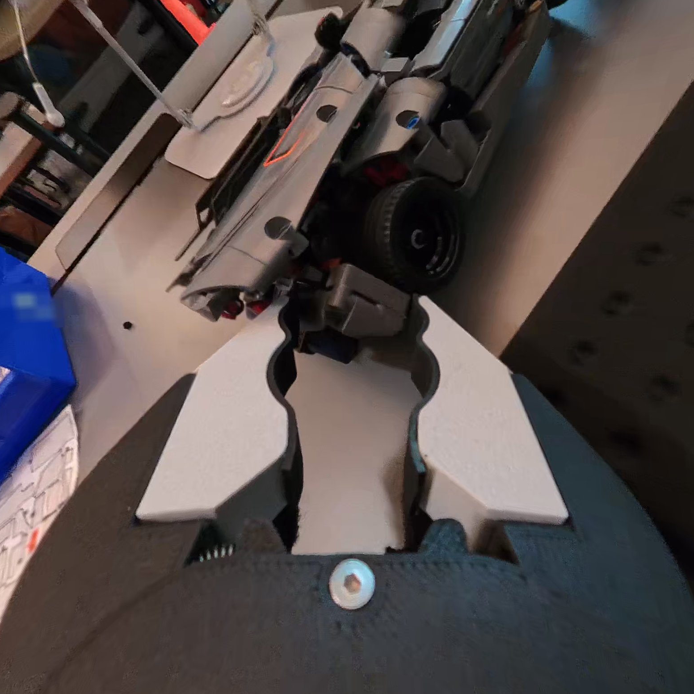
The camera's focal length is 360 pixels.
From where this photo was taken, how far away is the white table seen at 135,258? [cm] 38.2cm
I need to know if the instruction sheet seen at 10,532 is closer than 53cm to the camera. Yes
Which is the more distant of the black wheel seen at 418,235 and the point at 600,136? The point at 600,136
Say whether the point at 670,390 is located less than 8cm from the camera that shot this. No
